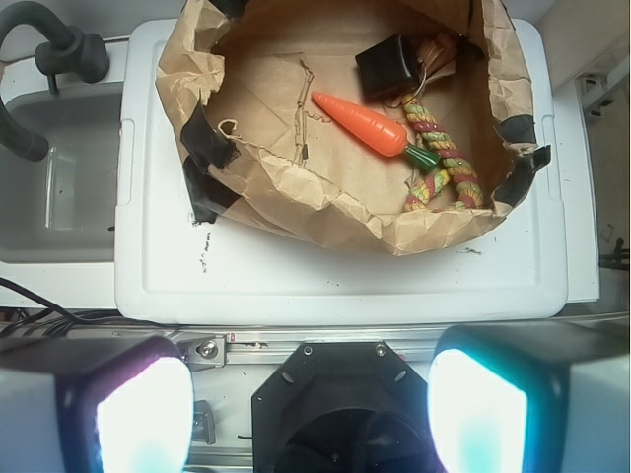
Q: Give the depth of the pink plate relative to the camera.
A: No pink plate in this image
